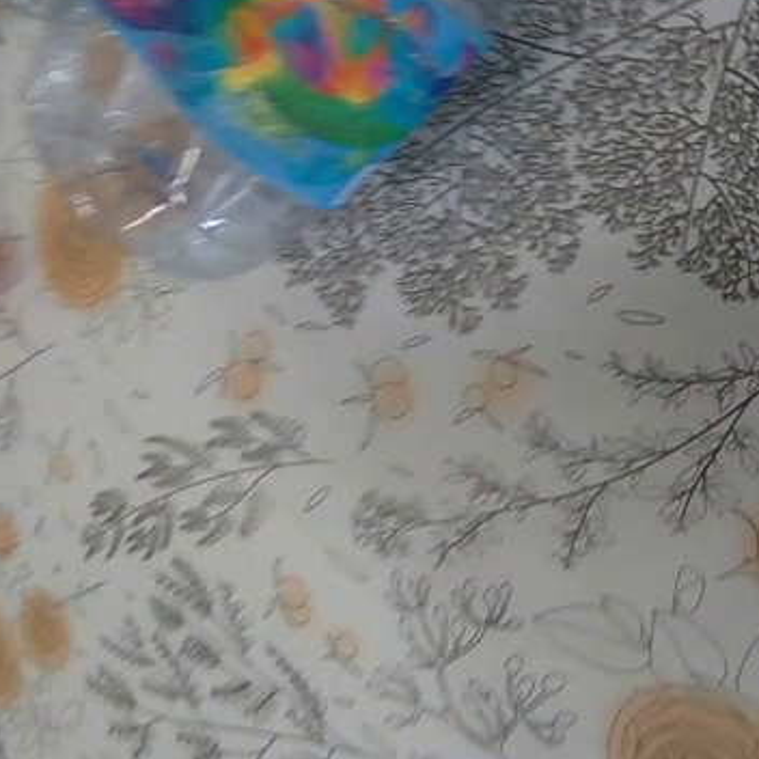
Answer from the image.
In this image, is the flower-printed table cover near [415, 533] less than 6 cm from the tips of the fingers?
no
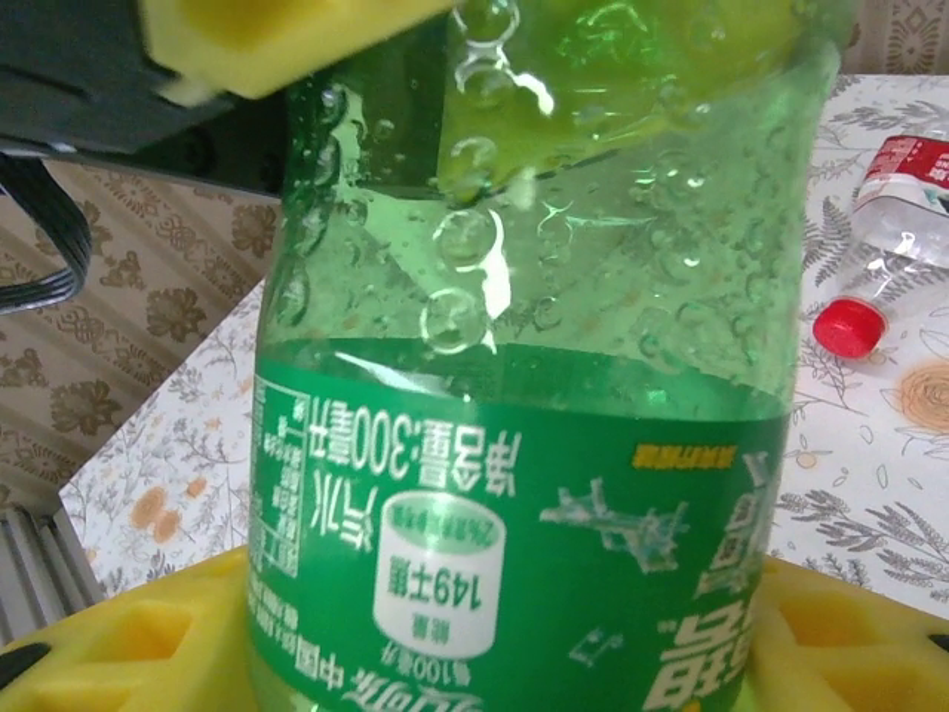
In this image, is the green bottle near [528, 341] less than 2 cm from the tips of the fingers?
no
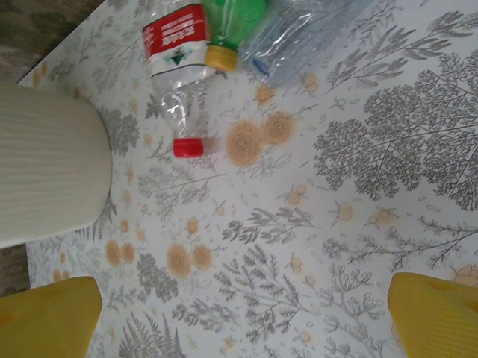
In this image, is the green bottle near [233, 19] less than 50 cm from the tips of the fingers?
yes
